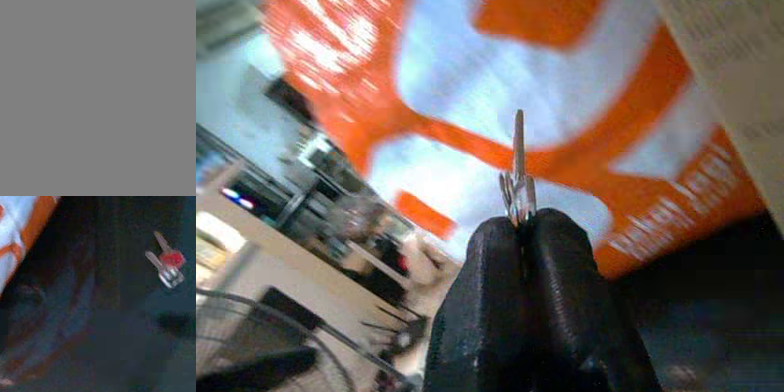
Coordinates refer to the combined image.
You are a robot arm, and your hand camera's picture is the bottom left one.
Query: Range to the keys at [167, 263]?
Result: It's about 30.9 cm away.
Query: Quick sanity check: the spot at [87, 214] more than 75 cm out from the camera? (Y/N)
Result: N
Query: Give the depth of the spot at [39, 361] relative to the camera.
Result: Around 27.9 cm.
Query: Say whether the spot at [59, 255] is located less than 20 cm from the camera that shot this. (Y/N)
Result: N
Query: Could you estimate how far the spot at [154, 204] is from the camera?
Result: The depth is 34.9 cm.
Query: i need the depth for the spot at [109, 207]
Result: Approximately 35.2 cm.
